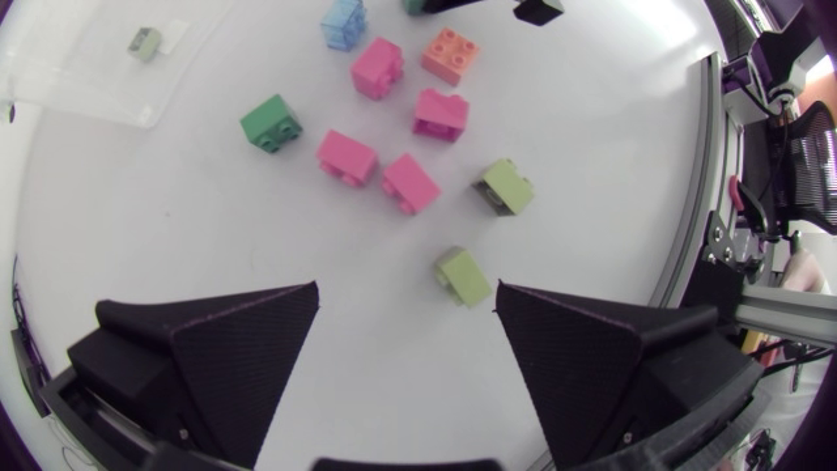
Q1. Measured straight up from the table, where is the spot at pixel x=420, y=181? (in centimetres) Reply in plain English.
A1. Its height is 3.1 centimeters.

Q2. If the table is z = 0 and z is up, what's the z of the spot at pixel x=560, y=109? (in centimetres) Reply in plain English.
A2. It's 0.0 centimeters up.

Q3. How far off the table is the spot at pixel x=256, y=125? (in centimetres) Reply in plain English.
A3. Its height is 3.1 centimeters.

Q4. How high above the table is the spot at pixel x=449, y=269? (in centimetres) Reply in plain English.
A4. Its height is 3.1 centimeters.

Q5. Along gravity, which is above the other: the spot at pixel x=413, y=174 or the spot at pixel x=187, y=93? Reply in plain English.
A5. The spot at pixel x=413, y=174 is higher.

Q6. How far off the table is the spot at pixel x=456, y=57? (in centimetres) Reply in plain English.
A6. Its height is 2.2 centimeters.

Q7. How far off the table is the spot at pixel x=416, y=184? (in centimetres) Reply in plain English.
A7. It's 3.1 centimeters up.

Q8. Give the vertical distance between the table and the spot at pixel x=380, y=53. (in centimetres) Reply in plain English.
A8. Its height is 3.1 centimeters.

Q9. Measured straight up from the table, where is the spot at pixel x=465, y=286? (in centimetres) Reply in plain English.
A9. It's 3.1 centimeters up.

